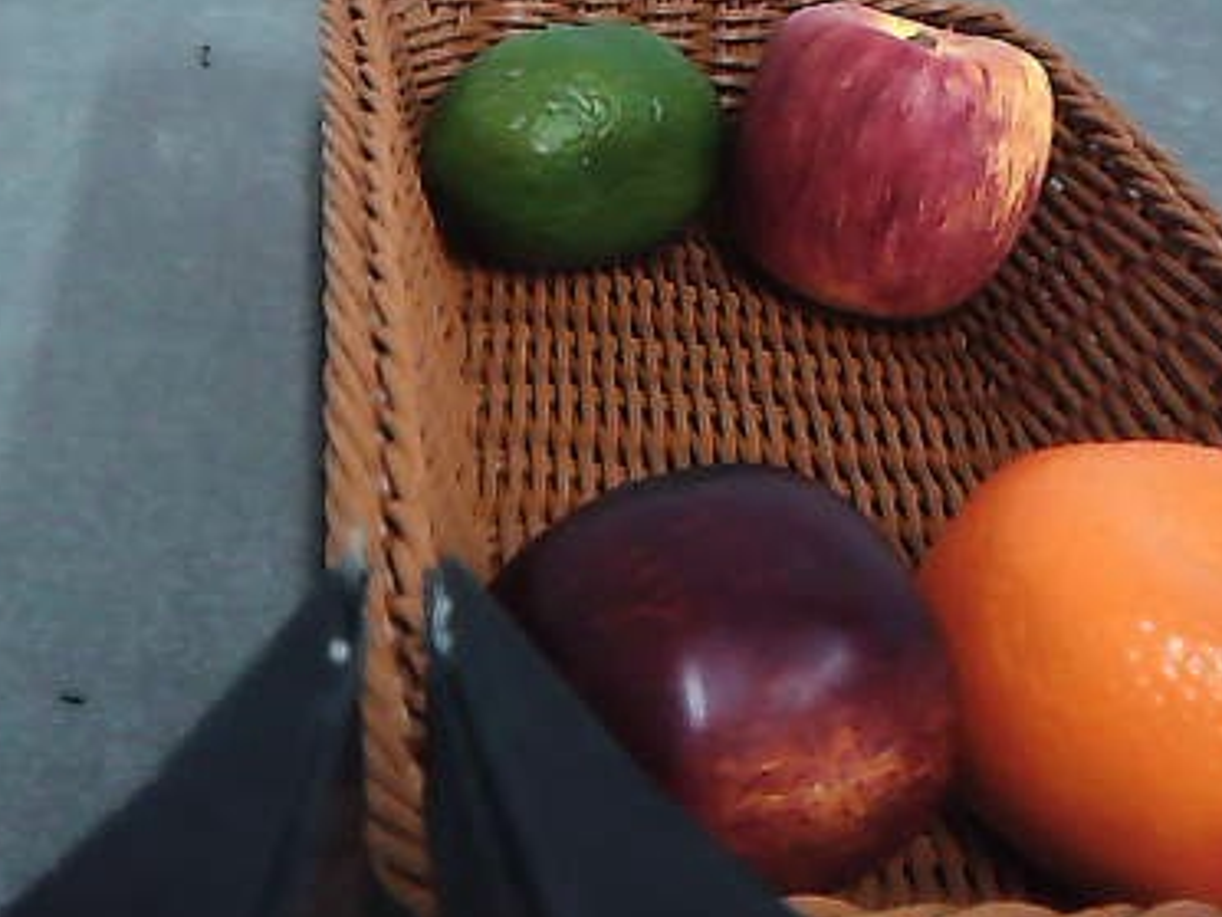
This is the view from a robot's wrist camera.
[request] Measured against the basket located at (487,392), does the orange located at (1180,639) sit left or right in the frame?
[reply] right
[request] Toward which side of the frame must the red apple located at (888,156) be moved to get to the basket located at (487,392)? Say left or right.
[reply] left
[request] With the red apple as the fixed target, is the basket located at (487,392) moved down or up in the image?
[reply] up
